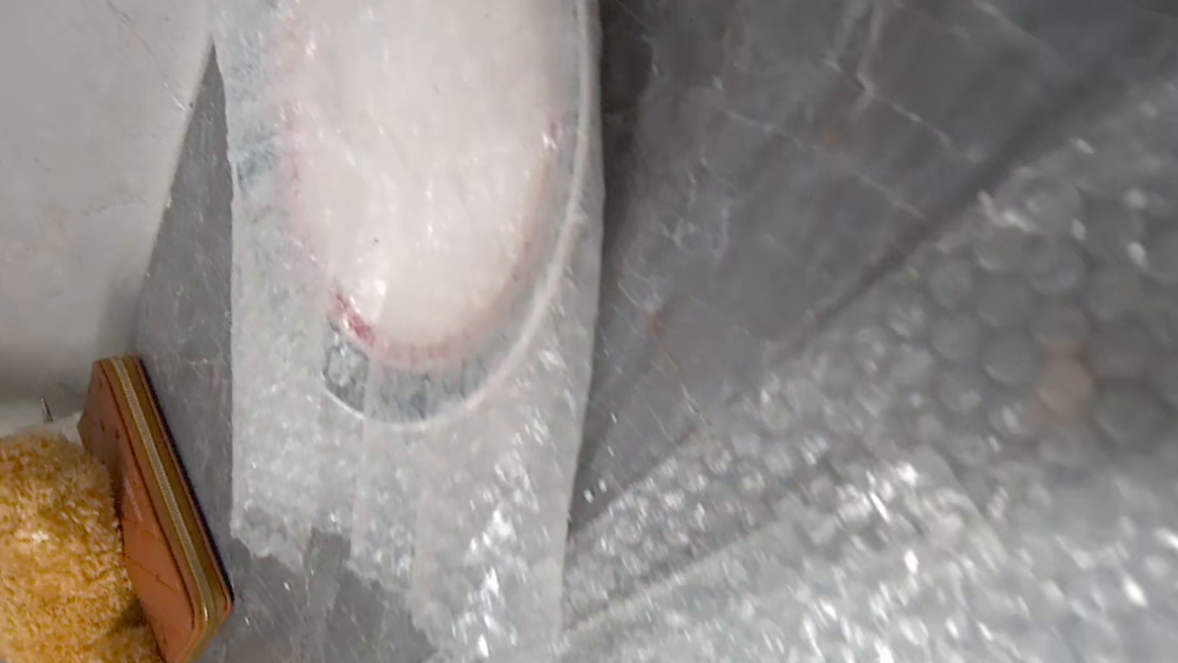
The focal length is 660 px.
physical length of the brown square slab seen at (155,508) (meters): 0.195
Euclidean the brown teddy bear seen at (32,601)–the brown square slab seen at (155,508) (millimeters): 123
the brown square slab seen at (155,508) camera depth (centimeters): 42.5
